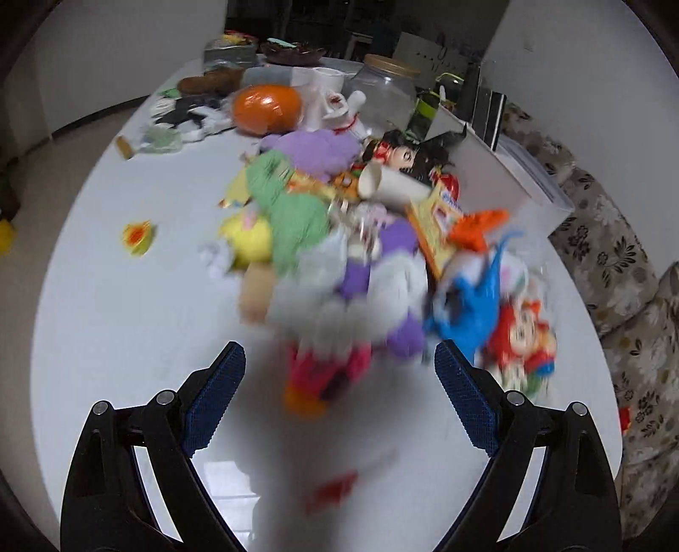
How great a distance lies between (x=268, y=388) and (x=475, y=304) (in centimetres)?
16.4

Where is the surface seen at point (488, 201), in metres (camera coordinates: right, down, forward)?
(0.191, -0.097, 0.289)

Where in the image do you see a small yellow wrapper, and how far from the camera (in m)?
(137, 238), 0.195 m

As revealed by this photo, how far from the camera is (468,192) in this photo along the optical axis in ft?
1.050

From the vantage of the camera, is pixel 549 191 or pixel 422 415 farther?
pixel 549 191

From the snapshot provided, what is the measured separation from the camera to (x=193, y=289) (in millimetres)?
200

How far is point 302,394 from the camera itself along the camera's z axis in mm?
156

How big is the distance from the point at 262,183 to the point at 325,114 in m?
0.204

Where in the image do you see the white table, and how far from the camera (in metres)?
[127,340], 0.158 metres

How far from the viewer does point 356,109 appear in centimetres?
30.9

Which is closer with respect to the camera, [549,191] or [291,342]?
[291,342]

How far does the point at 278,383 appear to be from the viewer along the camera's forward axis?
6.98 inches

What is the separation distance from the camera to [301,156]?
0.252 m

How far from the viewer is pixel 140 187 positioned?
0.802 ft

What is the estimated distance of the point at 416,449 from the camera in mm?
168

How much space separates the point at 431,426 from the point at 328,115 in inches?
14.75

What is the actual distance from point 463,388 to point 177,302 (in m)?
0.214

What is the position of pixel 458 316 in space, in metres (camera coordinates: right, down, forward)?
(0.087, 0.030, 0.179)
